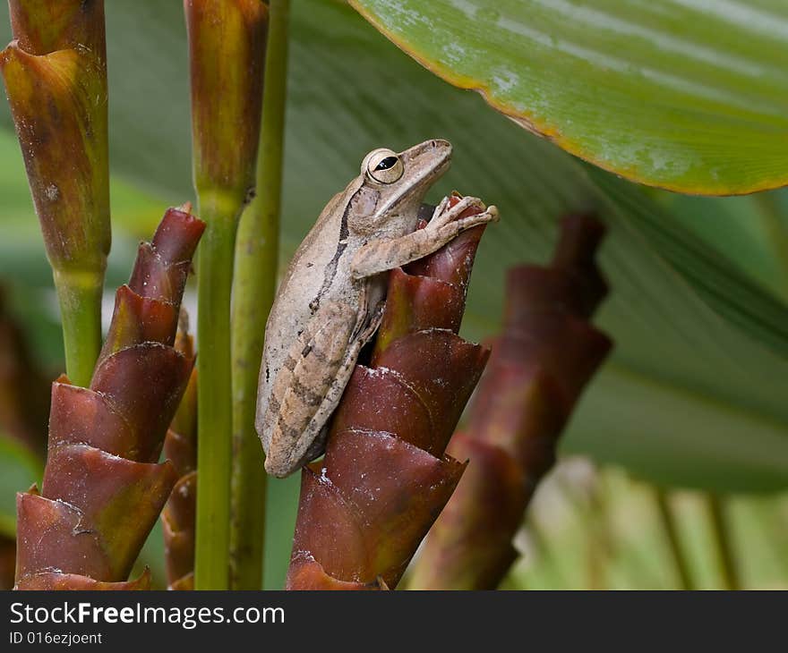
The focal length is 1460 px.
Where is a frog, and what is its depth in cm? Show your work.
Position in the image: (346, 294)
Edges: (266, 469), (432, 139)
Apparent size = sqrt((432 - 266)^2 + (469 - 139)^2) = 369 px
True size: about 6.0 cm
Depth = focal length * true size / apparent size = 1460 * 6.0 / 369 = 23.7 cm
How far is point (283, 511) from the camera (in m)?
0.308
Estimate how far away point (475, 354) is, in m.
0.178
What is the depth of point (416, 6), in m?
0.170
